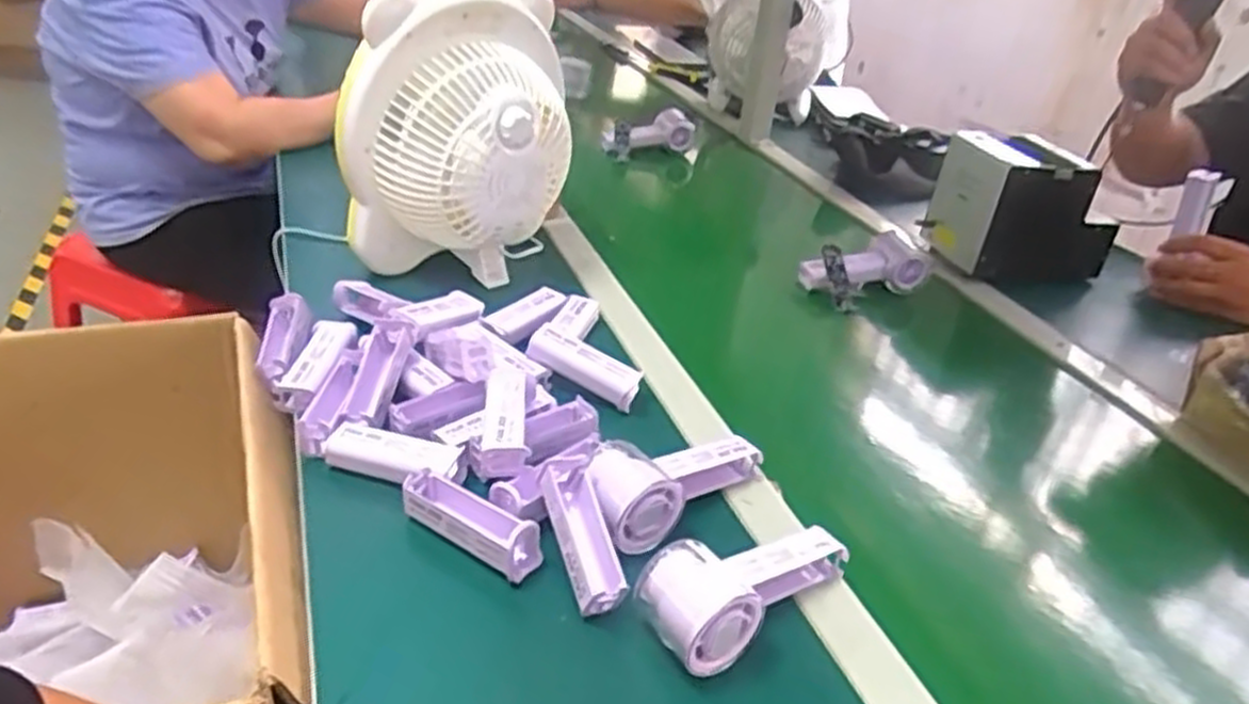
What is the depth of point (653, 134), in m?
1.350
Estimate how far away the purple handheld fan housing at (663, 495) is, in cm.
62.7
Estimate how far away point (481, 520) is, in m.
0.561
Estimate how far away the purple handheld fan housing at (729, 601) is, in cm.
54.3
